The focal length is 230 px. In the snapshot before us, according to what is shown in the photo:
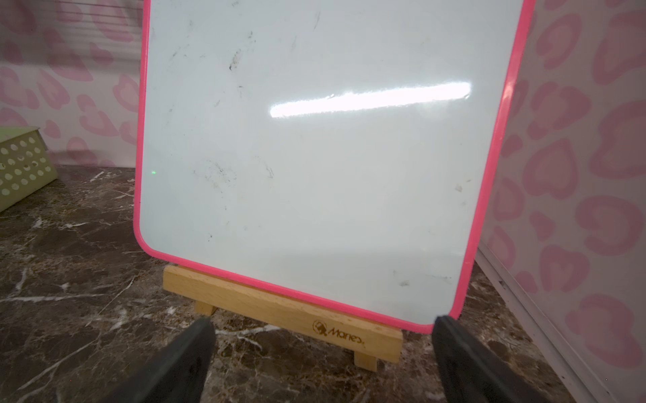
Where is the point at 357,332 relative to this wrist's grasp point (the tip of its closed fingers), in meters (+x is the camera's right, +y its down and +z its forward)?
(0.025, 0.033, 0.061)

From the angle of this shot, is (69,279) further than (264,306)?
Yes

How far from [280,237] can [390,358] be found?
10.9 centimetres

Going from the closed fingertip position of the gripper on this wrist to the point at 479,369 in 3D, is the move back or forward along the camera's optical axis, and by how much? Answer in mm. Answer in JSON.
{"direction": "back", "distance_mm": 26}

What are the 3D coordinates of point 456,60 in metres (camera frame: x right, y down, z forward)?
(0.086, -0.082, 0.142)

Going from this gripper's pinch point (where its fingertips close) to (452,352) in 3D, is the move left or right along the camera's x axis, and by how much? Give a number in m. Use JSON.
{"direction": "right", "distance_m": 0.048}

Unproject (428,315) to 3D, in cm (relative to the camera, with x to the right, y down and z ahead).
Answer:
(7.7, 7.5, 16.0)

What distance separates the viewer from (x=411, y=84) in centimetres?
14.8

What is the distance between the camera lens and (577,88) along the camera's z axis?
0.274 metres

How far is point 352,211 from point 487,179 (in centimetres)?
8.7

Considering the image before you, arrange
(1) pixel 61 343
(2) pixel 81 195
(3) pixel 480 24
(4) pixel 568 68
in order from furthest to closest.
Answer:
(2) pixel 81 195
(4) pixel 568 68
(1) pixel 61 343
(3) pixel 480 24

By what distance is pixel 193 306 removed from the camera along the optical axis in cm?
22.7

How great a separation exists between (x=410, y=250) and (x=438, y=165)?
57 millimetres

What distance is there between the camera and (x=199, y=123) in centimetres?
18.5

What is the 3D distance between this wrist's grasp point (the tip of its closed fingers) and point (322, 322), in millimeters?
72

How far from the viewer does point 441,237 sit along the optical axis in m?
0.153

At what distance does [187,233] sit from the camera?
197mm

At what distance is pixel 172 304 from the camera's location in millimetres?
227

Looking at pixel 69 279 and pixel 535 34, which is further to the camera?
pixel 535 34

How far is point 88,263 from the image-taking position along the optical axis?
0.863 ft

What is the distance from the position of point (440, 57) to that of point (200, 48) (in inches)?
6.97

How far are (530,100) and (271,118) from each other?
1.281 ft

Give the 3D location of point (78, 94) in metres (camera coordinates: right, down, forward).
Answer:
(-0.462, -0.192, 0.432)

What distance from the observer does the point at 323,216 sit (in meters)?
0.169

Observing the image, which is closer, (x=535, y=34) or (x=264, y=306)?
(x=264, y=306)

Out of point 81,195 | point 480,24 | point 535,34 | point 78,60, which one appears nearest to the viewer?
point 480,24

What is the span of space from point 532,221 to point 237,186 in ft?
1.297
